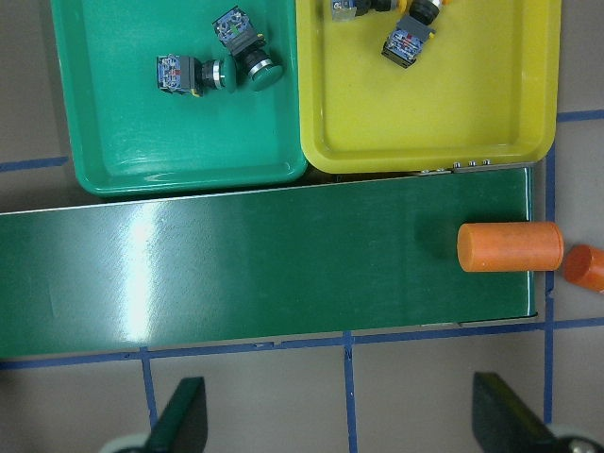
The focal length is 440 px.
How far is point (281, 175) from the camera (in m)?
0.470
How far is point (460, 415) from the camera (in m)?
0.534
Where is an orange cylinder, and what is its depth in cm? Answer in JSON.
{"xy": [514, 245], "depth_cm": 39.7}
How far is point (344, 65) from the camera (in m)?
0.474
